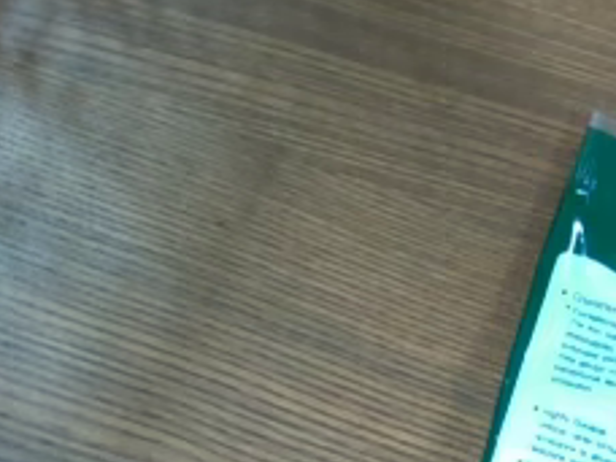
Q: How far off is the spot at (312, 31) from whoever took this picture? Report lengths in m.
A: 0.272 meters
Q: Would the spot at (279, 133) be more than 0.61 meters from the camera in this shot? Return a boolean.
A: false
Q: Say how far the spot at (552, 406) is from the spot at (390, 193). Report lengths in m.
A: 0.077 meters
